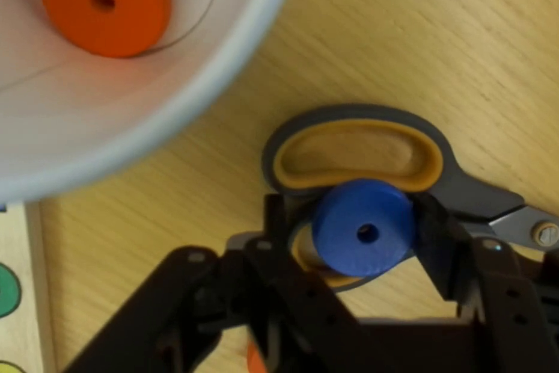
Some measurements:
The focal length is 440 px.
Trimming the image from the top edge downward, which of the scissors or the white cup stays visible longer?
the scissors
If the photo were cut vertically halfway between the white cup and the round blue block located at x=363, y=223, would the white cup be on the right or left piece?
left
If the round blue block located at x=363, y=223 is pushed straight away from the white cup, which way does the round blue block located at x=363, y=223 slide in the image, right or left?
right
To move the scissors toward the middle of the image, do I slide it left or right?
left
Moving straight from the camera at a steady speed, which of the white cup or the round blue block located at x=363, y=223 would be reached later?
the round blue block
